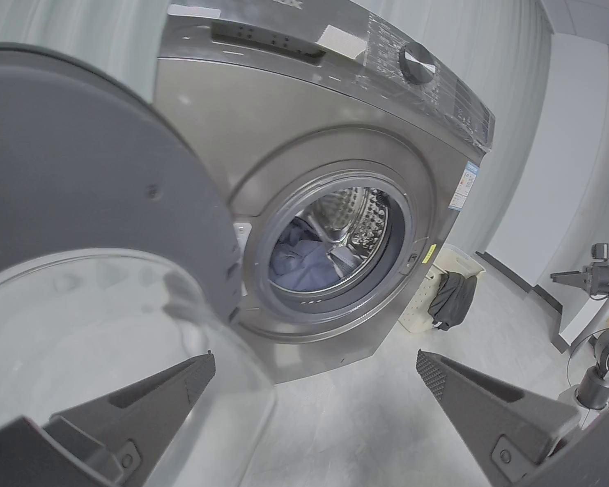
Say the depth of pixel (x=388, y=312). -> 55.0 cm
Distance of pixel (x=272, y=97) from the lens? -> 20.0 cm
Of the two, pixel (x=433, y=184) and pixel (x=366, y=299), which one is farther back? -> pixel (x=366, y=299)
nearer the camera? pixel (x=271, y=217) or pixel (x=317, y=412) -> pixel (x=271, y=217)
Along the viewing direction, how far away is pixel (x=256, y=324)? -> 39.4 cm
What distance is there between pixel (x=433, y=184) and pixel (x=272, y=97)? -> 32.0 cm
